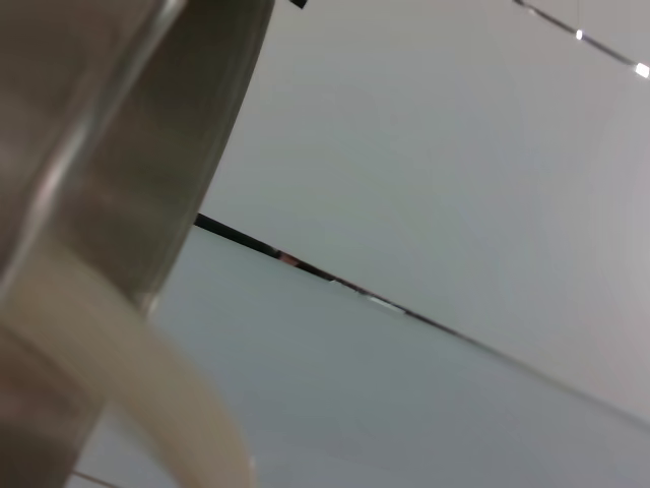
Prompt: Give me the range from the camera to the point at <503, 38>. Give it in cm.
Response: 68.2 centimeters.

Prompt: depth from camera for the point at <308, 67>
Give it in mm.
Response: 724 millimeters.

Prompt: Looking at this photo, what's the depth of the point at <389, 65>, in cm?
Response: 71.1 centimeters.

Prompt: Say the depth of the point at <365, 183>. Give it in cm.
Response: 78.2 centimeters.

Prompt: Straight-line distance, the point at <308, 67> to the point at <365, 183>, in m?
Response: 0.158 meters.

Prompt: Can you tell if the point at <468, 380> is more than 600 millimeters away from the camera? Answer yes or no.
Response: Yes.

